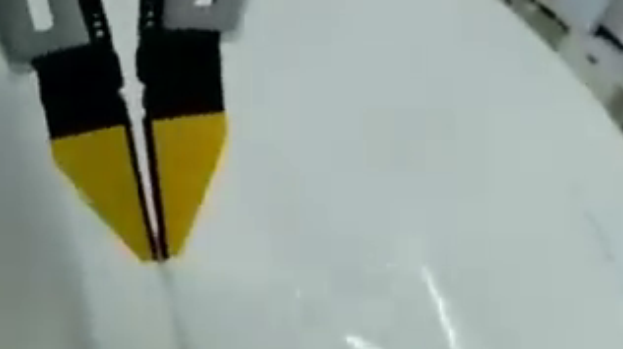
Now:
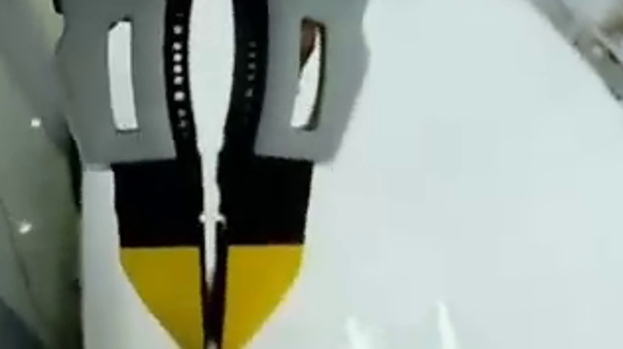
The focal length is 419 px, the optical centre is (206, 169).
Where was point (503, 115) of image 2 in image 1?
[429, 65]
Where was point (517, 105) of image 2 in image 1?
[443, 55]
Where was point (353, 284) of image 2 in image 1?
[270, 247]
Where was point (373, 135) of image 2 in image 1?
[283, 94]
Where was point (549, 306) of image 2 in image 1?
[500, 250]
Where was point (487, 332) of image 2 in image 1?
[433, 283]
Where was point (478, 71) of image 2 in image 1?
[398, 26]
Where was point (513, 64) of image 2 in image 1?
[437, 17]
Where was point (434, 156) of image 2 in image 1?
[353, 110]
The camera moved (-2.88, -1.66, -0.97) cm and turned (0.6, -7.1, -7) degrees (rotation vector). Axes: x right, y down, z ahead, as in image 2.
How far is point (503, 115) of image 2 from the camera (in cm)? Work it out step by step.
In image 1: (429, 65)
Lens distortion: too large to triangulate
Depth ≈ 39.5 cm
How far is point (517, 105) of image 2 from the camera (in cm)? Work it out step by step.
In image 1: (443, 55)
Lens distortion: too large to triangulate
Depth ≈ 42.4 cm
